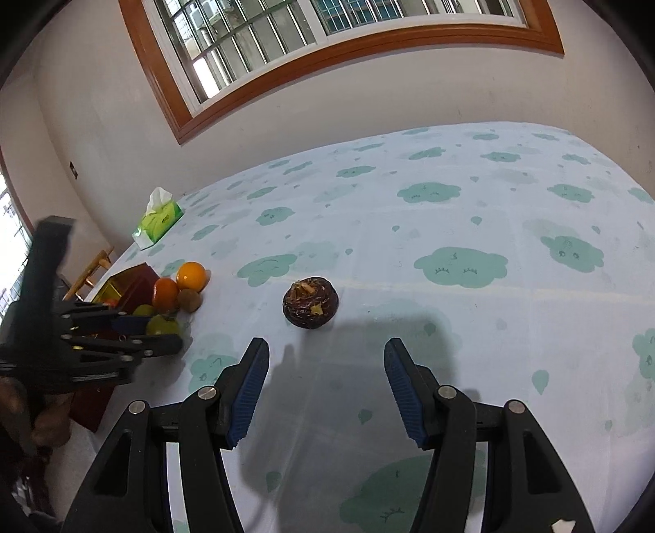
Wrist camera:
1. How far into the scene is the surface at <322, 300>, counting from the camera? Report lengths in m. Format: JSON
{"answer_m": 0.165}
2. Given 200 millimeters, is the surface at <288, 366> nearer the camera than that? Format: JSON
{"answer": true}
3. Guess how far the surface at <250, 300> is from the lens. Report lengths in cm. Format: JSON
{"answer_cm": 21.8}
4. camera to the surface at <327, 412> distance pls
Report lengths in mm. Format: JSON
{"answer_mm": 124}
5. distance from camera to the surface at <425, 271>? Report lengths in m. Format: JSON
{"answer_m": 0.175}
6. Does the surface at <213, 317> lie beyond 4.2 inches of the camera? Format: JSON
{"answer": true}
